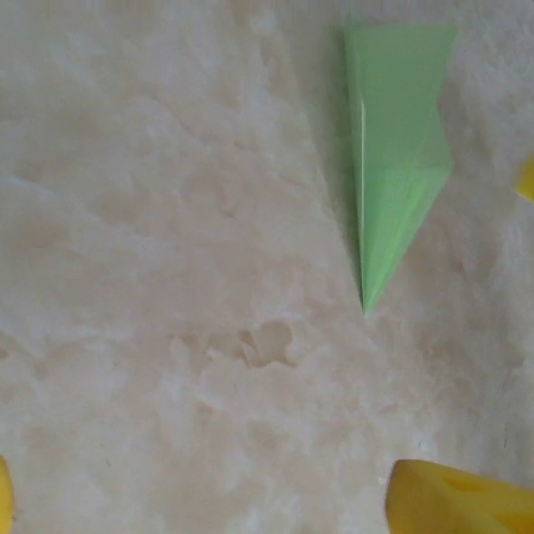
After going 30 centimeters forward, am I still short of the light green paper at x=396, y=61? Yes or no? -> Yes
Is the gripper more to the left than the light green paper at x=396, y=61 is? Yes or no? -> Yes
